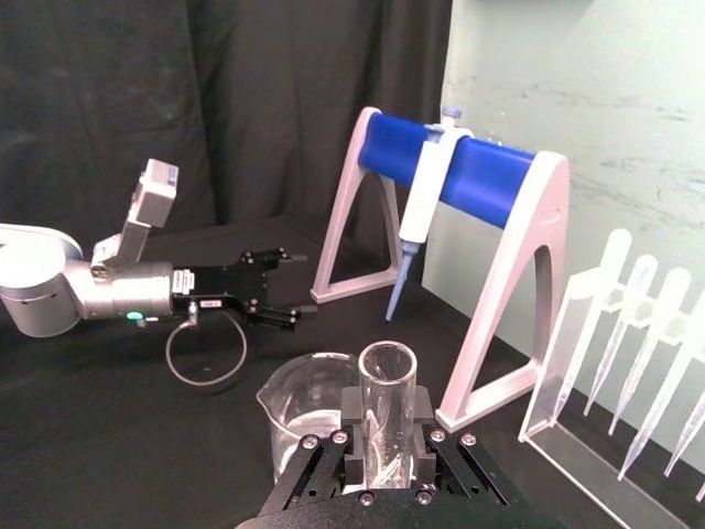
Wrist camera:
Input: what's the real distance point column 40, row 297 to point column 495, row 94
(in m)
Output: 0.803 m
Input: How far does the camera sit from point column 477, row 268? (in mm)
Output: 983 mm
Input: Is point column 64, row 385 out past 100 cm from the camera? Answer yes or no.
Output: No
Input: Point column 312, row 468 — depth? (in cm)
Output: 12.7 cm
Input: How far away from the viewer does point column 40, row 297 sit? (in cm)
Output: 38.6 cm
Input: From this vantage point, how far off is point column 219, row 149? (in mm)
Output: 827 mm
